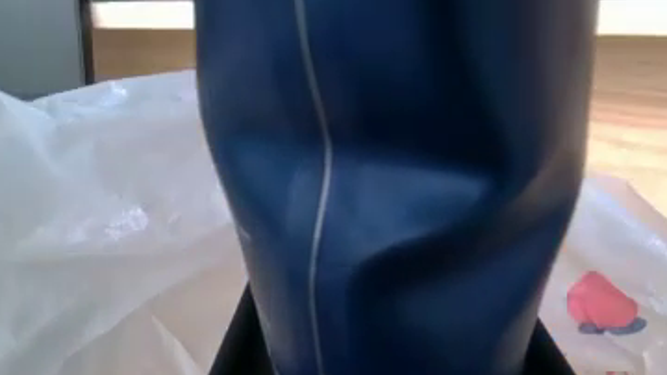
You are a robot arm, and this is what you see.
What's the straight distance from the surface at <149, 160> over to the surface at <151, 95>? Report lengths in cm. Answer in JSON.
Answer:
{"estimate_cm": 1.6}
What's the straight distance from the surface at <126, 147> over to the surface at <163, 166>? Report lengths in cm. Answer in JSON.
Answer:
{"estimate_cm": 1.2}
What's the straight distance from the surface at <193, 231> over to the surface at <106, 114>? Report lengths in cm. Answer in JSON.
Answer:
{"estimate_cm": 4.2}
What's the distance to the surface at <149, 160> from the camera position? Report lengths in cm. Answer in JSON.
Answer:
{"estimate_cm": 15.5}
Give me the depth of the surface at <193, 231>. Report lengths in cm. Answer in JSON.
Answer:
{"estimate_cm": 17.0}
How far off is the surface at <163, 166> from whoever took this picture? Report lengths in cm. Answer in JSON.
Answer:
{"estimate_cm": 15.8}
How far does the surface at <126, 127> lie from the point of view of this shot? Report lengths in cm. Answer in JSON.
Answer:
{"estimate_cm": 14.8}
